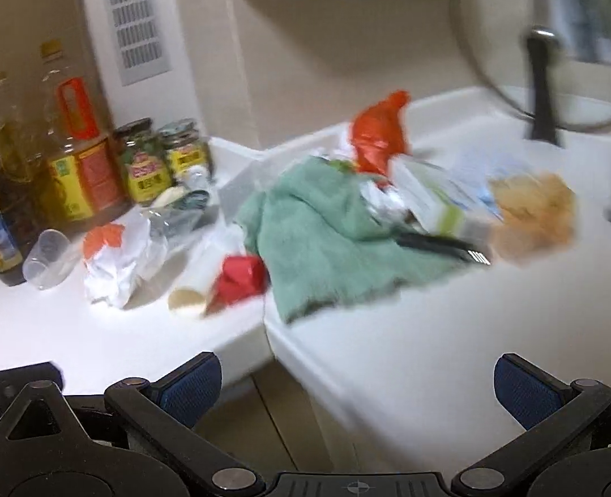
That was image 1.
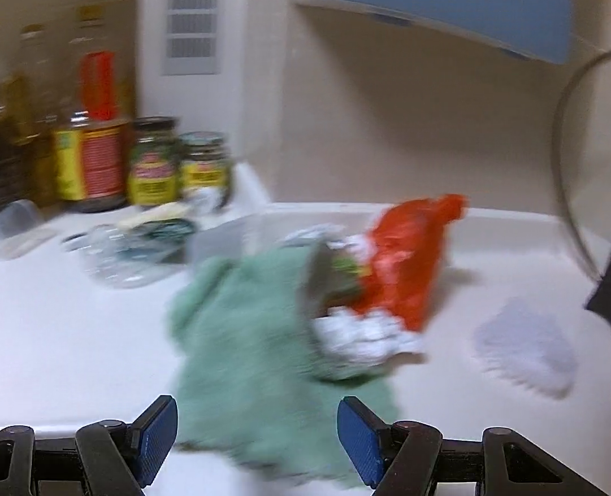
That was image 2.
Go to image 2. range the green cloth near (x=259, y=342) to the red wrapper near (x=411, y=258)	14.8 cm.
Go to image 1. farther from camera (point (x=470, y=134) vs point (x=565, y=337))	Point (x=470, y=134).
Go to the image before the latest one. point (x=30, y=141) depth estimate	54.0 cm.
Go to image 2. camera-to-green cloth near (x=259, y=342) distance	27.0 cm.
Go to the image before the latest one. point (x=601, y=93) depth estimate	51.8 cm.
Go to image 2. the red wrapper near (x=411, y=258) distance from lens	34.2 cm.
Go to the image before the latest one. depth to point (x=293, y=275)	33.7 cm.
